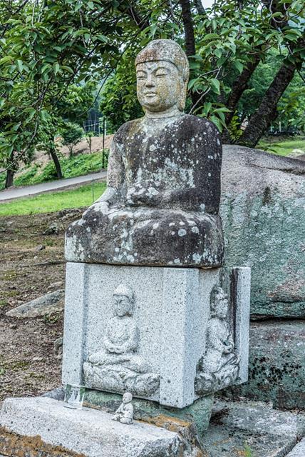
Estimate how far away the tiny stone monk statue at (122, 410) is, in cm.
362.9
